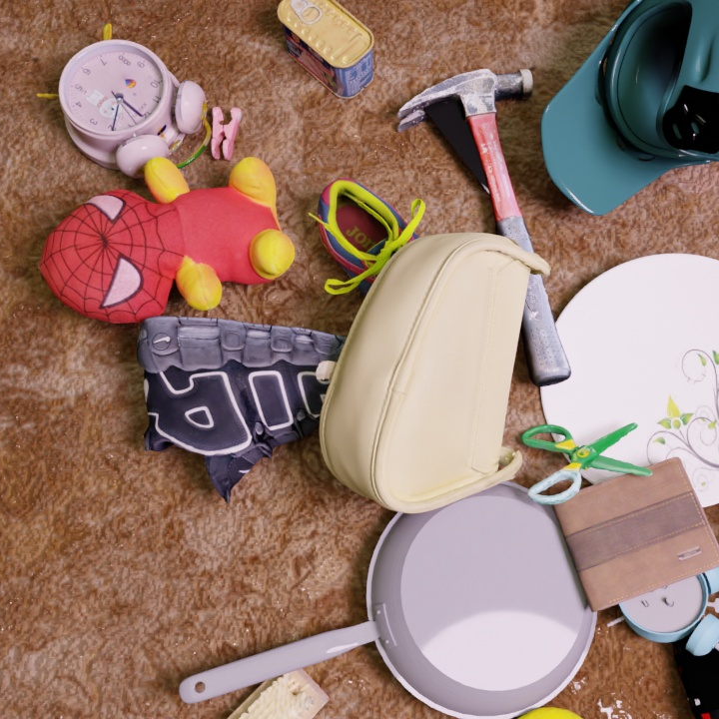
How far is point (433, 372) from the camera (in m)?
0.704
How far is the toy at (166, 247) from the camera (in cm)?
81.9
